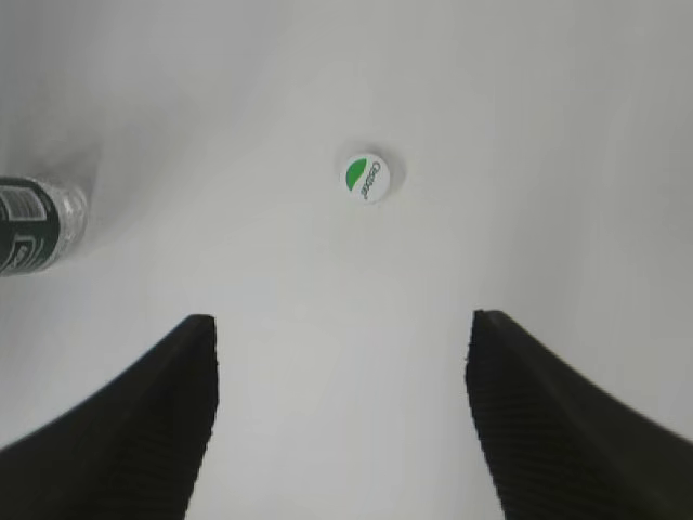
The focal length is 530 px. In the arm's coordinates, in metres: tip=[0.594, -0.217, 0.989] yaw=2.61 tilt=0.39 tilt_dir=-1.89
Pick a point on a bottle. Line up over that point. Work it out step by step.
Bottle: at (41, 211)
Where the gripper would land: (367, 266)
Offset right in the picture ≈ -0.179 m
Offset up in the picture ≈ 0.034 m
Picture right, in the arm's axes = (cos(yaw), sin(yaw)) = (cos(2.61), sin(2.61)) = (-0.862, 0.507)
Picture up, in the arm's axes = (-sin(yaw), cos(yaw)) = (-0.507, -0.862)
Move = offset right × picture right + offset up × picture up = -0.179 × (-0.862, 0.507) + 0.034 × (-0.507, -0.862) = (0.137, -0.120) m
Goal = tip + move = (0.594, -0.217) + (0.137, -0.120) = (0.731, -0.337) m
Length of the move = √(0.137² + (-0.120)²) = 0.182 m
Lined up before moving (within 0.02 m)? 0.182 ≥ 0.02, so no
